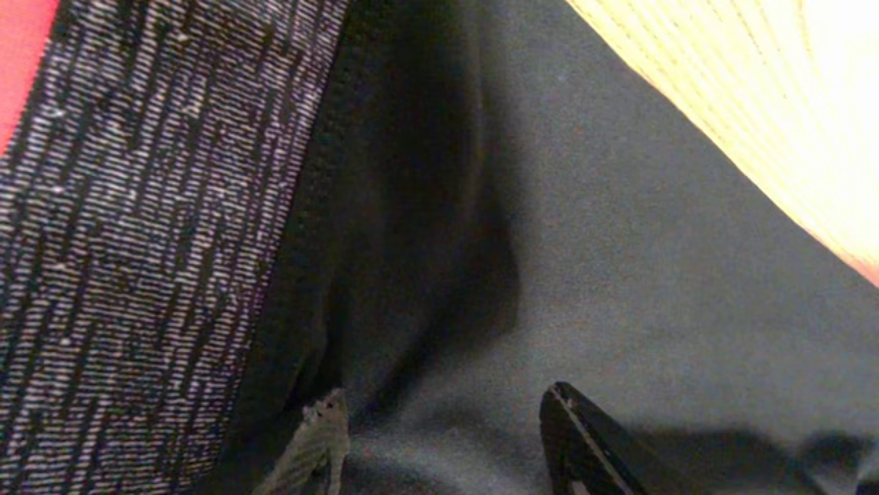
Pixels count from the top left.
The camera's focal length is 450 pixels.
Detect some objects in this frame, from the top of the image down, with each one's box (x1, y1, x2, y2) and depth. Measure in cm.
1. black fabric garment: [290, 0, 879, 494]; 12.5 cm
2. black fabric garment: [0, 0, 347, 494]; 7.6 cm

